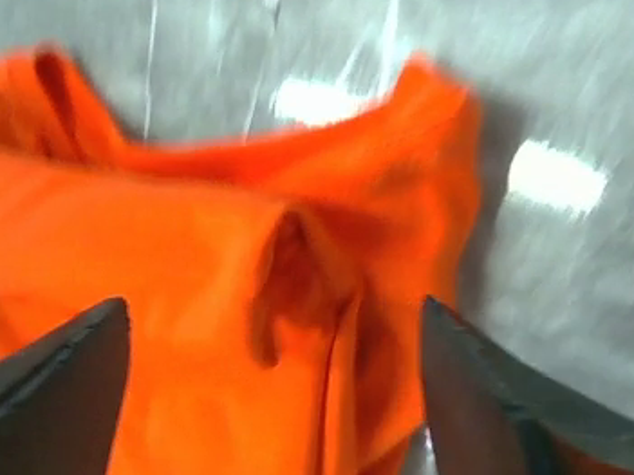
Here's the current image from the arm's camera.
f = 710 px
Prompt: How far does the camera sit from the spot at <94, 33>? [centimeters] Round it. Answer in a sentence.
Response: From the lens, the spot at <94, 33> is about 28 cm away.

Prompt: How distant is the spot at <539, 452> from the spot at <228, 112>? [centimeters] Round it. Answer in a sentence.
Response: Taking depth into account, the spot at <228, 112> and the spot at <539, 452> are 19 cm apart.

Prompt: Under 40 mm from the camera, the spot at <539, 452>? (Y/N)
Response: N

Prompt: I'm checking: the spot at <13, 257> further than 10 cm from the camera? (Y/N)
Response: Y

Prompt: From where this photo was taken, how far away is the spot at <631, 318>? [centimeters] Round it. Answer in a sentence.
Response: The spot at <631, 318> sits 19 cm from the camera.

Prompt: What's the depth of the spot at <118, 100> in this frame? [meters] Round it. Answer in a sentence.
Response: The range from the camera to the spot at <118, 100> is 0.28 m.

